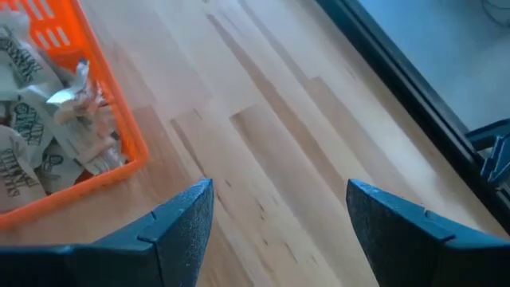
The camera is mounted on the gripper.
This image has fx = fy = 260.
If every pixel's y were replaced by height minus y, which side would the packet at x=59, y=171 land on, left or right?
left

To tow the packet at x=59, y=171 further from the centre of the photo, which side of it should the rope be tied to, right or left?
left

